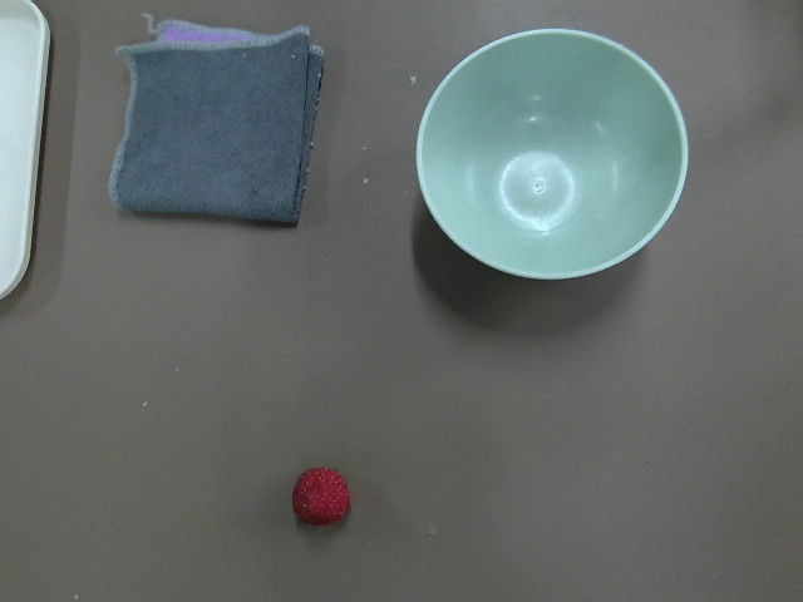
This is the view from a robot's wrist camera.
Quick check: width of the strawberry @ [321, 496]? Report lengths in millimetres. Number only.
30
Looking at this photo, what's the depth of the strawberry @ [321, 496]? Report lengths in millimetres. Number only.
307
